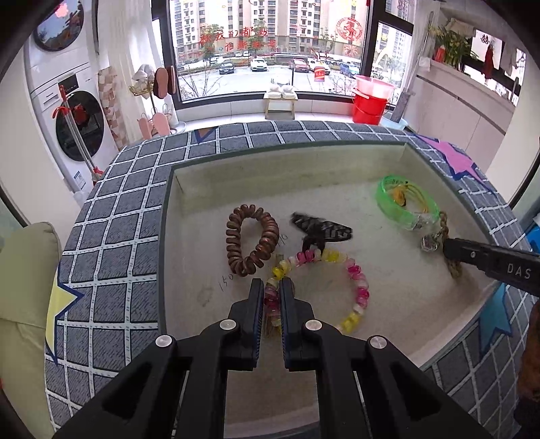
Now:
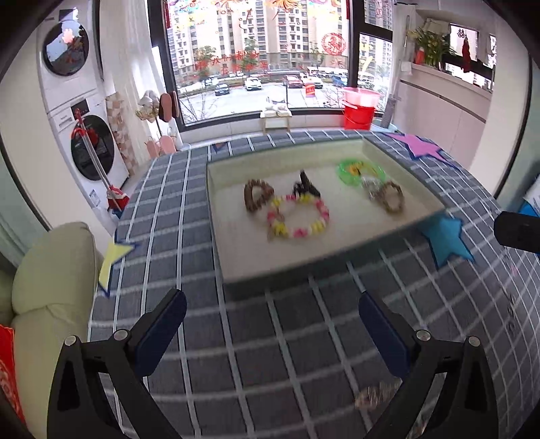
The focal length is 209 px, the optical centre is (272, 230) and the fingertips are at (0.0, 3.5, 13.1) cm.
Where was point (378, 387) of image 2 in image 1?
out of view
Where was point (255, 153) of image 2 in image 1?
[254, 153]
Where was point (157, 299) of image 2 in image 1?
[106, 392]
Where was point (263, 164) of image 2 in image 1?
[264, 171]
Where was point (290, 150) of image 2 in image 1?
[305, 151]
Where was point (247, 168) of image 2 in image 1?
[239, 176]
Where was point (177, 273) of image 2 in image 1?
[125, 362]
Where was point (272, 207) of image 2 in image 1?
[273, 283]
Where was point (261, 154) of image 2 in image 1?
[262, 155]
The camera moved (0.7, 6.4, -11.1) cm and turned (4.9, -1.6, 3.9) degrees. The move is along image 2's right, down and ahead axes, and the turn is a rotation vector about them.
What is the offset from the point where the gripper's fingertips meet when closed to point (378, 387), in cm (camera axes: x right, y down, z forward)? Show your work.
In image 1: out of view, so can't triangulate
Depth by eye ≈ 11.4 cm
Right of the camera ≈ 8.4 cm
Down from the camera ≈ 12.4 cm
Offset = (right, down, depth) − fingertips = (8.4, 12.4, 11.4) − (0.0, 3.5, 13.1) = (8.4, 8.9, -1.7) cm
Between the fingers? no
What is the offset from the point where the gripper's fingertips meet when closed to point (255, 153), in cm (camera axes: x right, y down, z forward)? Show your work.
In image 1: (254, 153)
Lens distortion: too large to triangulate
Depth by eye ≈ 30.5 cm
Right of the camera ≈ -2.6 cm
Down from the camera ≈ -11.9 cm
Offset = (right, down, depth) − fingertips = (-2.6, -11.9, 30.5) − (0.0, 3.5, 13.1) = (-2.6, -15.4, 17.4) cm
Between the fingers? no
